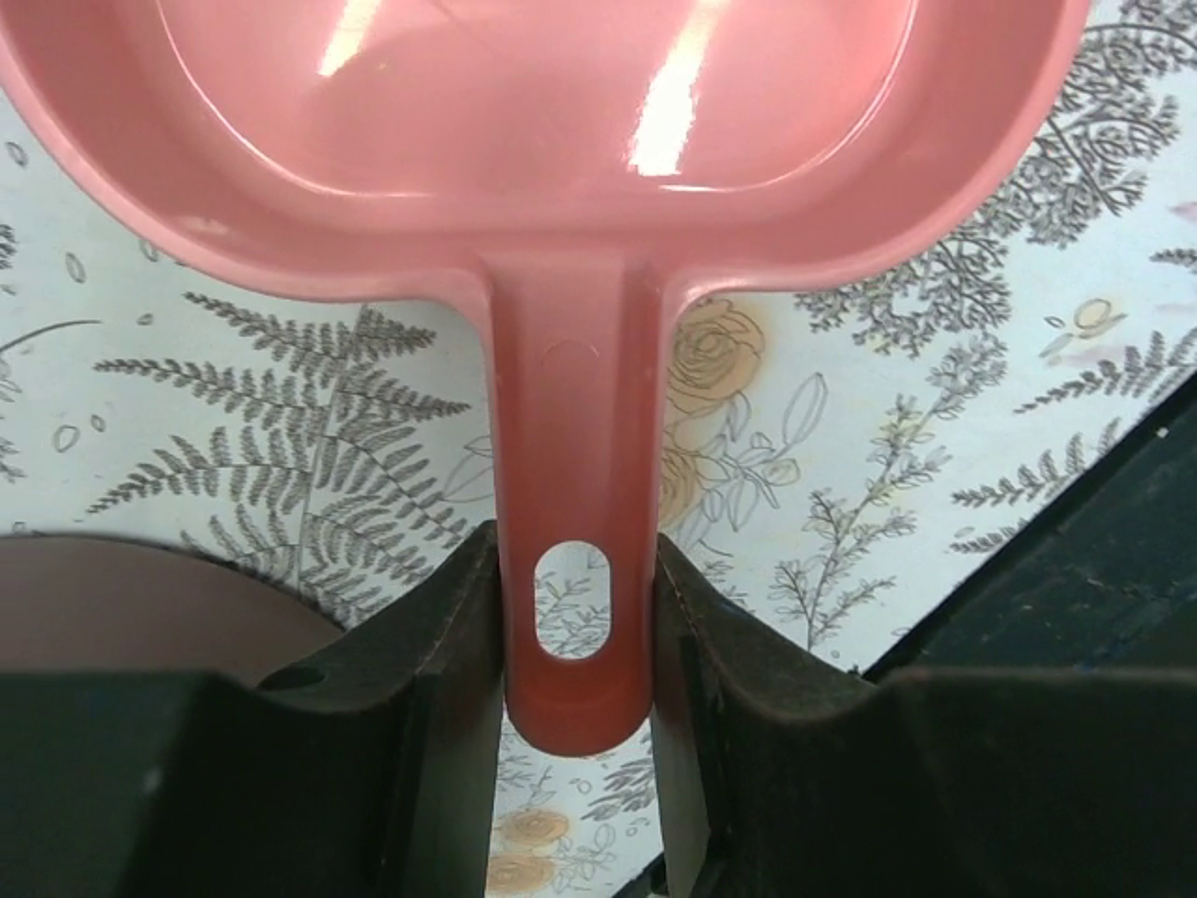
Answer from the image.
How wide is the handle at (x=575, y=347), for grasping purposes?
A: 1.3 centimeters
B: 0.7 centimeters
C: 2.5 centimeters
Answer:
C
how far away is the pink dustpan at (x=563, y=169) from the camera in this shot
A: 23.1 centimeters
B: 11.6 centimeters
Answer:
B
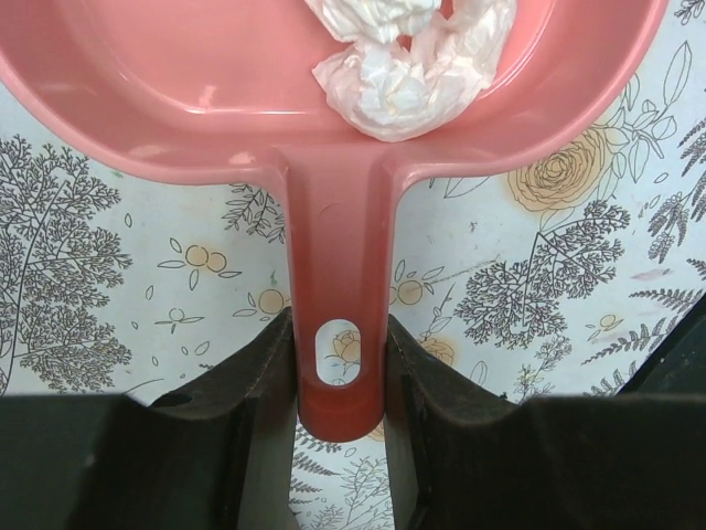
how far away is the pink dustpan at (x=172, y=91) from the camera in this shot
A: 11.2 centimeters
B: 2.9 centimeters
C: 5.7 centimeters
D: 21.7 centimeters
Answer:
A
